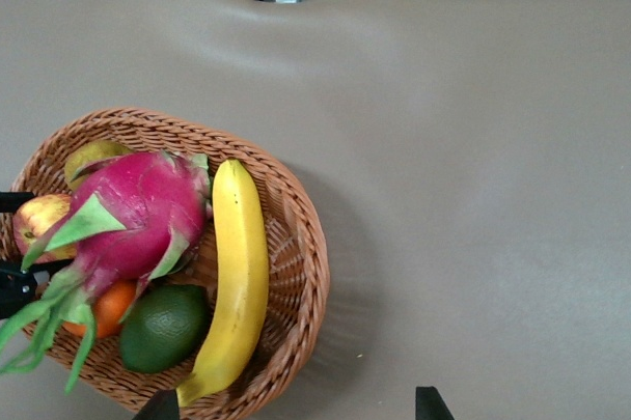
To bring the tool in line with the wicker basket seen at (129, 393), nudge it left.
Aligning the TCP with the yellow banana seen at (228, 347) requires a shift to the left.
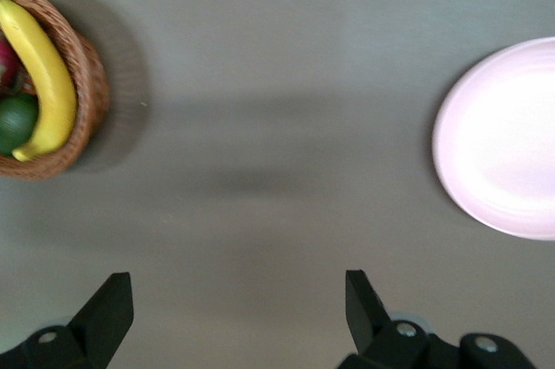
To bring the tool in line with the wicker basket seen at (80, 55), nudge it left.
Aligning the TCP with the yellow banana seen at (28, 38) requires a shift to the left.
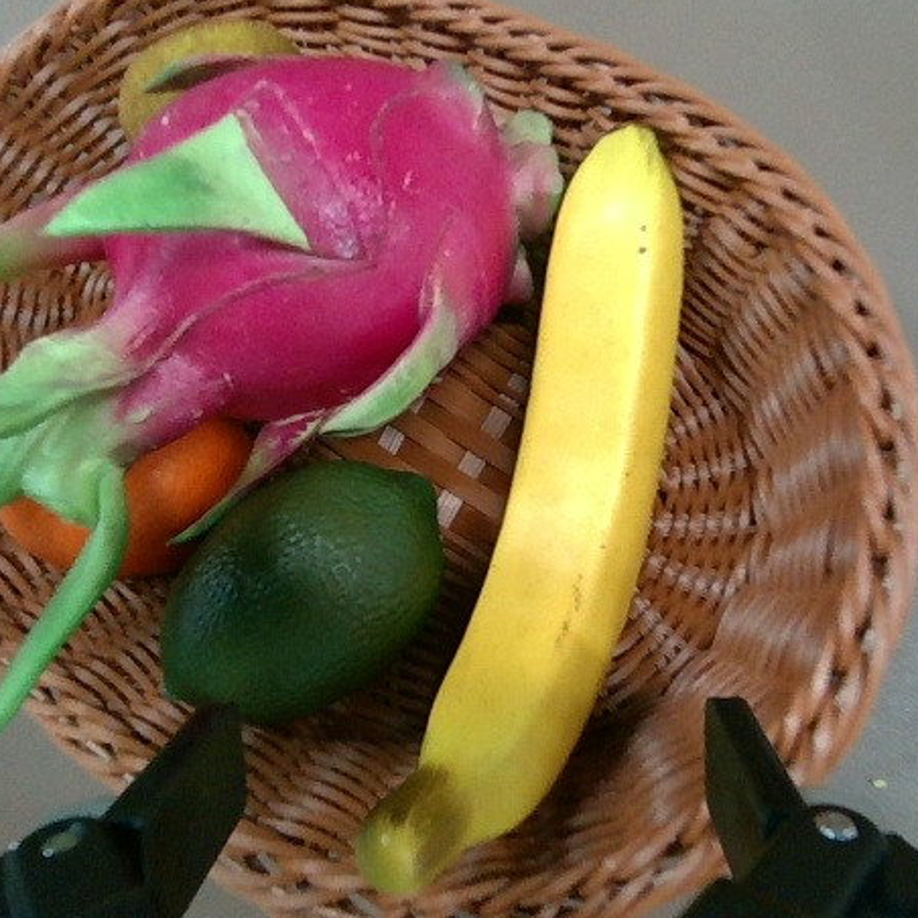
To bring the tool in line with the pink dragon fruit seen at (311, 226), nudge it left.
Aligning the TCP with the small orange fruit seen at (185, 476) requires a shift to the left.
